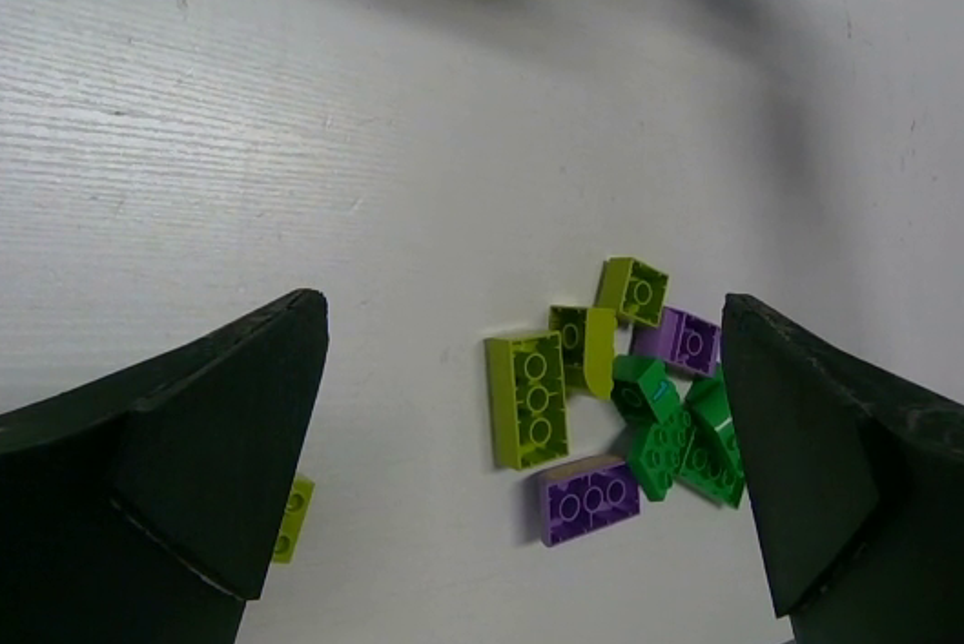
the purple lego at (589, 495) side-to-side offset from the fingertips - Right: 28 mm.
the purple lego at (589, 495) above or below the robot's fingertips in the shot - Below.
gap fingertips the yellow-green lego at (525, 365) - 207 mm.
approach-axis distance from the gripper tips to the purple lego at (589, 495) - 48 mm.
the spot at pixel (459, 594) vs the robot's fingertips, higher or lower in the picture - Lower.
